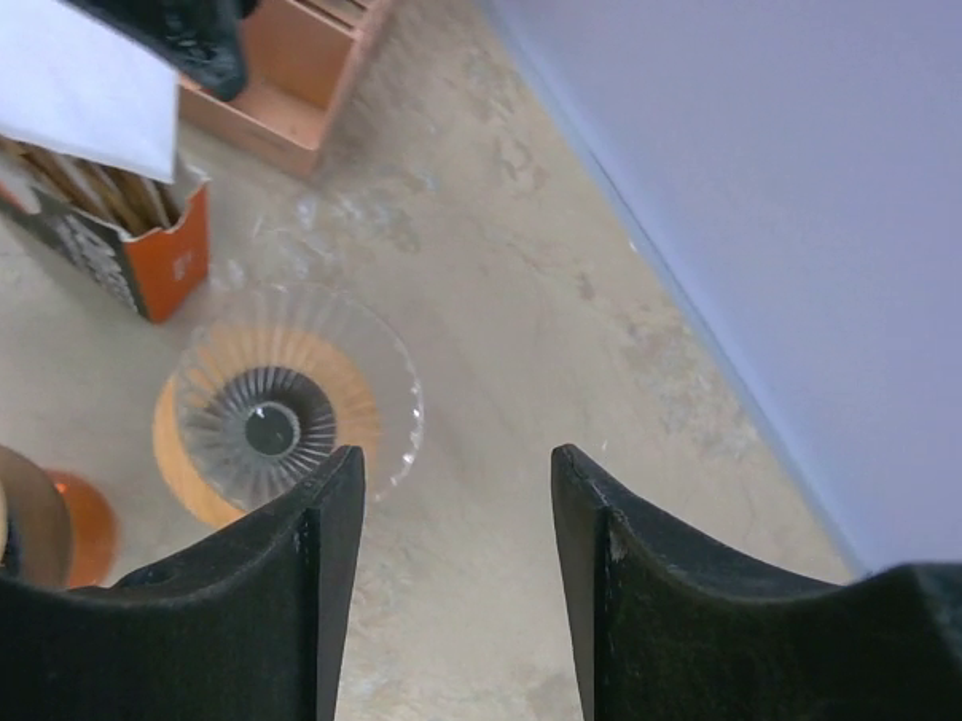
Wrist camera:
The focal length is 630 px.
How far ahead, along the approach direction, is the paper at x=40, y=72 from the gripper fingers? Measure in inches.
Estimated 8.1 inches.
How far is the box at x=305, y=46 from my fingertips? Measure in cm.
approx 38.7 centimeters
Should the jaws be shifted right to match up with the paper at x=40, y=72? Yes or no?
no
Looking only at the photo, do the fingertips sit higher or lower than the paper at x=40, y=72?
In the photo, the fingertips appear lower than the paper at x=40, y=72.
